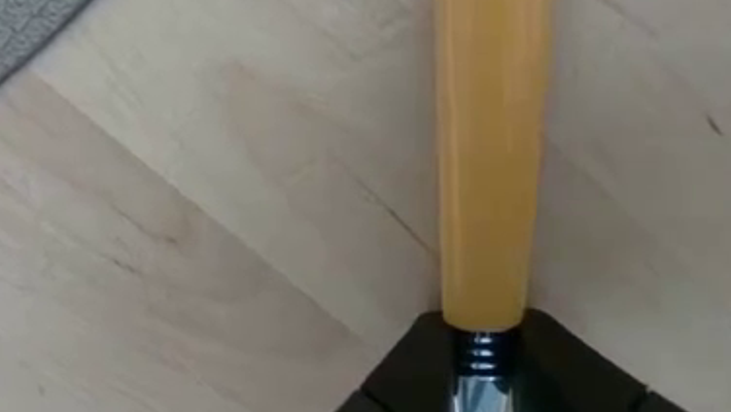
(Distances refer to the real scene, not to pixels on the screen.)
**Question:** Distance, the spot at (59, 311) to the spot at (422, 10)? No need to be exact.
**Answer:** 3 inches

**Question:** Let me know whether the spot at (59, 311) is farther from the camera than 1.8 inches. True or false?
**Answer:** True

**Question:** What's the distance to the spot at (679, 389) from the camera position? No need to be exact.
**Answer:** 4 inches

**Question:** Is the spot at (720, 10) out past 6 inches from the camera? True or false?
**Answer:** False

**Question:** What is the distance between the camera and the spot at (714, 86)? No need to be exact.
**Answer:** 3 inches

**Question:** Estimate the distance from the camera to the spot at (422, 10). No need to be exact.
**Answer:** 3 inches

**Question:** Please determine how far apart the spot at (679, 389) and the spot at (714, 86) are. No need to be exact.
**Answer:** 2 inches

